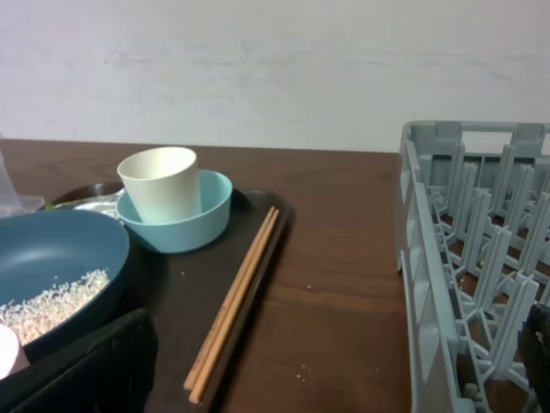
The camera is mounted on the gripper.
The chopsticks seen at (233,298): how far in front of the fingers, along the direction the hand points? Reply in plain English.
About 188 millimeters.
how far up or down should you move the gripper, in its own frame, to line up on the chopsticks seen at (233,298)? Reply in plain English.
Shift 138 millimeters down.
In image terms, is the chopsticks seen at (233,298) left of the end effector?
yes
